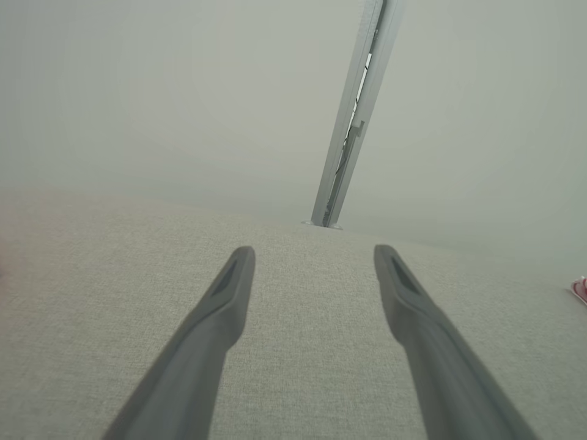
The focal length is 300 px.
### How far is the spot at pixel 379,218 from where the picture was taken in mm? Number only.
787

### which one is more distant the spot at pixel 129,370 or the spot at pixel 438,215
spot at pixel 438,215

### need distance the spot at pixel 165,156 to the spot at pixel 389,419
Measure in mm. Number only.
673

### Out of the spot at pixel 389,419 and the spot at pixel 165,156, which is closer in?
spot at pixel 389,419

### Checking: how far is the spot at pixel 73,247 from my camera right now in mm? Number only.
309

